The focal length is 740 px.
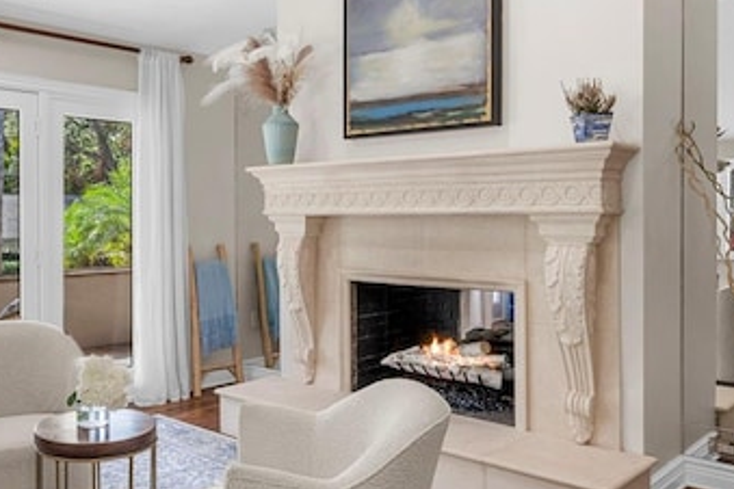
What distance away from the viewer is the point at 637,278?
3.37 meters

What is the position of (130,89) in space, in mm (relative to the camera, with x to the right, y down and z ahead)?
(-1637, -1074, 4990)

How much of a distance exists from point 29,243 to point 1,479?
2.19 meters

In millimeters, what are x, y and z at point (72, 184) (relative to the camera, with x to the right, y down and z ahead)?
(-1960, -400, 4727)

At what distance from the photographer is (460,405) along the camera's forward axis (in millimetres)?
4102

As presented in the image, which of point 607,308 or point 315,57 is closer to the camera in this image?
point 607,308

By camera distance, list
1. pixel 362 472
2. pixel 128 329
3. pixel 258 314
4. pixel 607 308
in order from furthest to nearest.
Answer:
1. pixel 258 314
2. pixel 128 329
3. pixel 607 308
4. pixel 362 472

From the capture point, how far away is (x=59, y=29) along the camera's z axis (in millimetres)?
4573

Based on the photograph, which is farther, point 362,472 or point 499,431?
point 499,431

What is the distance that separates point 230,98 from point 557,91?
287cm

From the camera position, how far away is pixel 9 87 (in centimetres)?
434

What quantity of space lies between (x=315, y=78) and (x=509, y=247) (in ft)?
5.04

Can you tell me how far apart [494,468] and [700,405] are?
50.1 inches

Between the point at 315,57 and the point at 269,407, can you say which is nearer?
the point at 269,407

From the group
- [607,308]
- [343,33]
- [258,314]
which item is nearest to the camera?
[607,308]

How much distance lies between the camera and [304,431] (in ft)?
7.59

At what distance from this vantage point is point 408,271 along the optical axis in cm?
403

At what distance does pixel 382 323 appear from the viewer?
4.46m

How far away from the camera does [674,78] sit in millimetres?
3647

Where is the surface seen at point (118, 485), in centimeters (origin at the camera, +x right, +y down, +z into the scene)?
(-120, 117, 343)

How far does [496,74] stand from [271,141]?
1.32 meters

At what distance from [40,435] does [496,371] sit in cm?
237

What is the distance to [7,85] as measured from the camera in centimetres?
432
